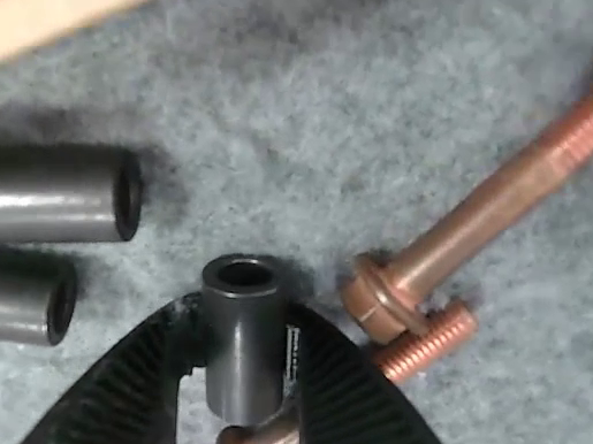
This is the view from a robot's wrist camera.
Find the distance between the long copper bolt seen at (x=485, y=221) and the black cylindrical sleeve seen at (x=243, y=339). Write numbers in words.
five centimetres
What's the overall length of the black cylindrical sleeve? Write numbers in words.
three centimetres
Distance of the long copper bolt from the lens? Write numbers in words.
nine centimetres
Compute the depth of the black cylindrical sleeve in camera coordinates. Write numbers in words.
ten centimetres
